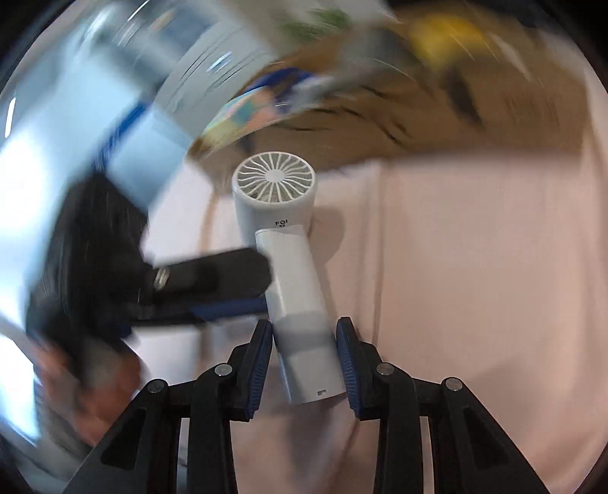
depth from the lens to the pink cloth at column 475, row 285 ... 13cm
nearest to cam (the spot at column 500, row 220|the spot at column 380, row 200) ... the spot at column 500, row 220
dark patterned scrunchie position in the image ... not in frame
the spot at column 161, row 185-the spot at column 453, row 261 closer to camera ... the spot at column 453, row 261
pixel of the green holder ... no green holder in view
